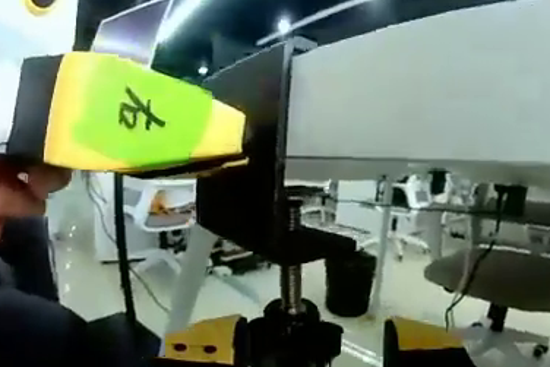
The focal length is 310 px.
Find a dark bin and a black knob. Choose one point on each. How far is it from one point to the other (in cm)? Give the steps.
Dark bin: at (353, 284), depth ≈ 140.5 cm
Black knob: at (294, 348), depth ≈ 8.7 cm
Difference in the image plane ≈ 52.6 cm
Depth difference = 140.5 − 8.7 = 131.8 cm
Total distance = √(difference in the image plane² + depth difference²) = √(52.6² + 131.8²) = 141.9 cm
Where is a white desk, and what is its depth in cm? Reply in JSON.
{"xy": [467, 97], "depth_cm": 4.3}
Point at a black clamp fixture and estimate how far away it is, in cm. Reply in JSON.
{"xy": [255, 186], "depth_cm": 7.4}
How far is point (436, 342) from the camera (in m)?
0.079
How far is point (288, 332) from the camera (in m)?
0.090
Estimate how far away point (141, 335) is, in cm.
84.8
